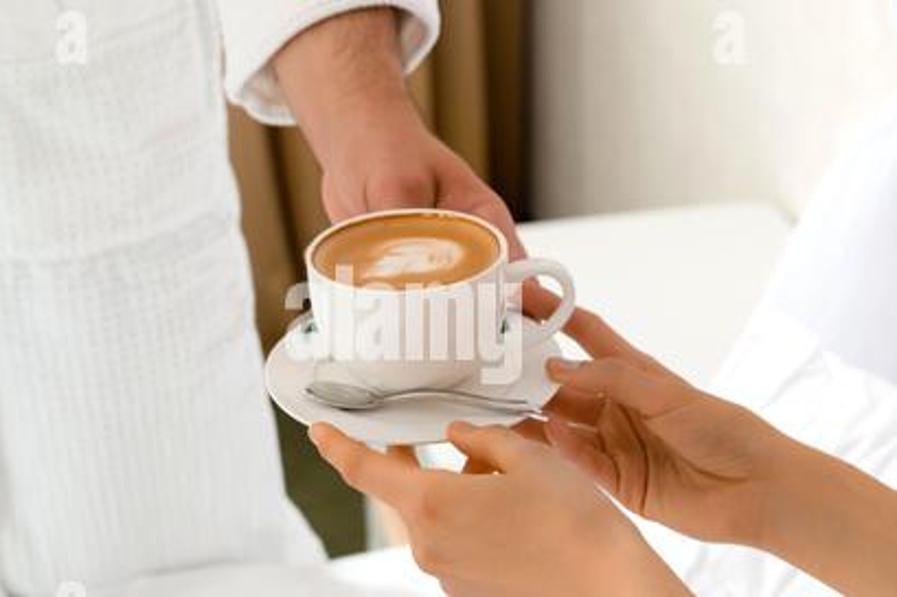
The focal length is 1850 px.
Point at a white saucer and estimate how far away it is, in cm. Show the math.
Position in the image: (400, 413)
Edge pixels: (270, 396), (553, 396)
Apparent size = 553 - 270 = 283 px
Actual size ≈ 14.7 cm
Distance = focal length × actual size / apparent size = 1850 × 14.7 / 283 = 96.1 cm
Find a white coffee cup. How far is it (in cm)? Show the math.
Position in the image: (430, 319)
Edge pixels: (314, 323), (573, 310)
Apparent size = √((573 - 314)² + (323 - 310)²) = 259 px
Actual size ≈ 13.4 cm
Distance = focal length × actual size / apparent size = 1850 × 13.4 / 259 = 95.7 cm
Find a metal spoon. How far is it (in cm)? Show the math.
Position in the image: (378, 400)
Edge pixels: (305, 391), (542, 409)
Apparent size = √((542 - 305)² + (409 - 391)²) = 238 px
Actual size ≈ 12.4 cm
Distance = focal length × actual size / apparent size = 1850 × 12.4 / 238 = 96.4 cm
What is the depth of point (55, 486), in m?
1.285
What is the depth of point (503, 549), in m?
0.901
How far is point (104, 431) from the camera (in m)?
1.274
